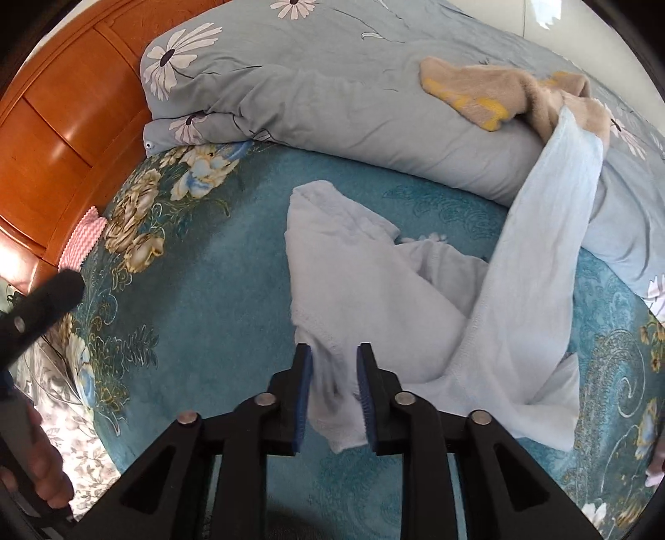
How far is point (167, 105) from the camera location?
37.7cm

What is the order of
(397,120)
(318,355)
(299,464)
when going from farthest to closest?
1. (397,120)
2. (299,464)
3. (318,355)

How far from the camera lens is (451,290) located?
0.202 m

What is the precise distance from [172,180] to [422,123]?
446mm

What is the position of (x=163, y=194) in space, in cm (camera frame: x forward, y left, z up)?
(38.9, 32.0, 17.3)

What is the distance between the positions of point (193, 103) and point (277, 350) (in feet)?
1.641

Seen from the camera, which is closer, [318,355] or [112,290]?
[318,355]

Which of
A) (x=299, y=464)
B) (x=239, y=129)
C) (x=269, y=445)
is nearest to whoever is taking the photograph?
(x=269, y=445)

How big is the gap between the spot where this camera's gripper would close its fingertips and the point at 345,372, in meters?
0.019

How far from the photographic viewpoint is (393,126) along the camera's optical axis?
10.05 inches

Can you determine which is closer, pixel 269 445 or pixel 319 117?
pixel 269 445

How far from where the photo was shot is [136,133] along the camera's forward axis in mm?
446

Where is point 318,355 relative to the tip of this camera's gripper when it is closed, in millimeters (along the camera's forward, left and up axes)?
(13, 8, -3)

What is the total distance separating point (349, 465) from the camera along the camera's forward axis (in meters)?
0.179

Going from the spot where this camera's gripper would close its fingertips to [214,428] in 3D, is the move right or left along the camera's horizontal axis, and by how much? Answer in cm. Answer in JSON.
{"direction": "left", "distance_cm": 4.0}

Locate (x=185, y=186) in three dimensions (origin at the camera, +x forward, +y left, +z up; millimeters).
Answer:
(381, 263, 178)

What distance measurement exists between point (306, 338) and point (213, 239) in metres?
0.242

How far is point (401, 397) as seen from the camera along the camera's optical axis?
3.06 inches

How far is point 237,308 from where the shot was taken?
0.868ft

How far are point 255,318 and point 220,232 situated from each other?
14.0 cm

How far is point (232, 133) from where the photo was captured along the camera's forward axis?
37.7 cm

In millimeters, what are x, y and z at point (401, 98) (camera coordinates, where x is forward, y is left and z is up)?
(261, -92, 246)

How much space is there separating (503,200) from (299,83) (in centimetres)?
31.8

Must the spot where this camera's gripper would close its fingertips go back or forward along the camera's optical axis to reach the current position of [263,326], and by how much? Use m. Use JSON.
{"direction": "forward", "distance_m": 0.119}

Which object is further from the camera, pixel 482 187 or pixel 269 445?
pixel 482 187

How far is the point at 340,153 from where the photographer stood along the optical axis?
300 millimetres

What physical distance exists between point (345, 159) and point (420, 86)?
0.173 meters
